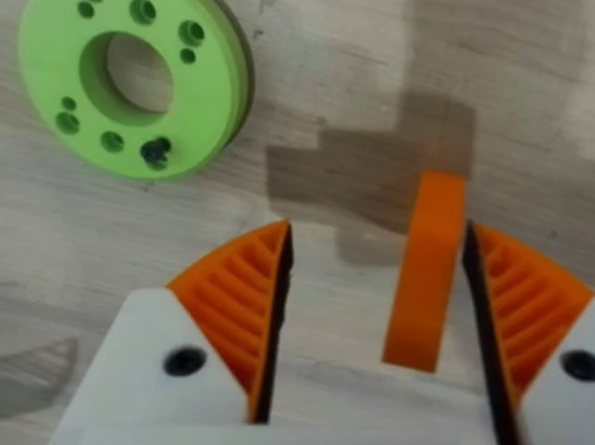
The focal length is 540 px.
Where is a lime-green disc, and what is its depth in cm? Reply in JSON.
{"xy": [150, 5], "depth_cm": 20.5}
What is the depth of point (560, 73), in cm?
22.6
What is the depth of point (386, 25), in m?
0.220
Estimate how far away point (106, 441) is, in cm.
10.0
